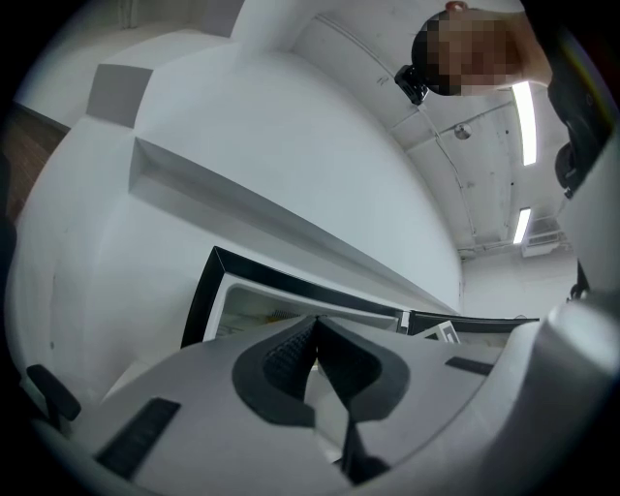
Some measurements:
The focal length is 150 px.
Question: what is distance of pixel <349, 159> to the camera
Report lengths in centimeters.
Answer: 74.9 centimeters.

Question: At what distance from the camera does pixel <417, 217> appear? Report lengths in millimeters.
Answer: 1187 millimeters.

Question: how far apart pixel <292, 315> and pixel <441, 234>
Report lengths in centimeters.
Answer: 232.4 centimeters.

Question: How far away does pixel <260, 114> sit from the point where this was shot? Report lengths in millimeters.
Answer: 490 millimeters.

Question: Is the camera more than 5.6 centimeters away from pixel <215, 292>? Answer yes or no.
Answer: Yes.

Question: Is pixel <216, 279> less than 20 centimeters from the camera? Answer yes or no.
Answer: Yes.

